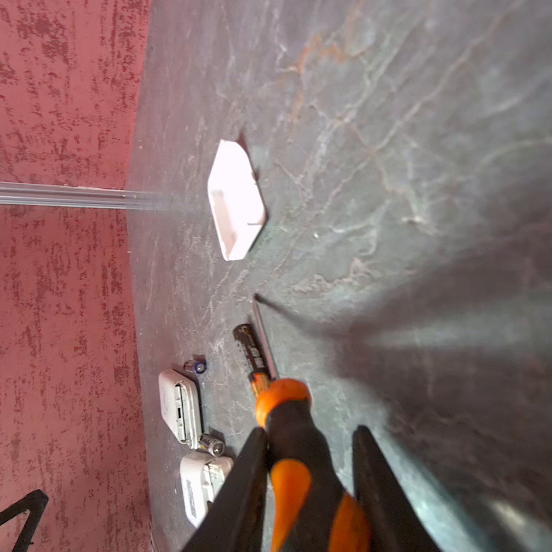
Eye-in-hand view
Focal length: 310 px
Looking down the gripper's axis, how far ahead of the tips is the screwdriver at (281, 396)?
1.2 cm.

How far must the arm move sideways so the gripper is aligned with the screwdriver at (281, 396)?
Left: 0.7 cm.

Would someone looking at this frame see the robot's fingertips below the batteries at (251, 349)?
Yes.

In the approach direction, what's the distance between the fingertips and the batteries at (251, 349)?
7.2 cm.

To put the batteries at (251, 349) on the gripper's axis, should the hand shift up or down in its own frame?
Down.

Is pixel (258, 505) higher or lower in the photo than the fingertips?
Lower.

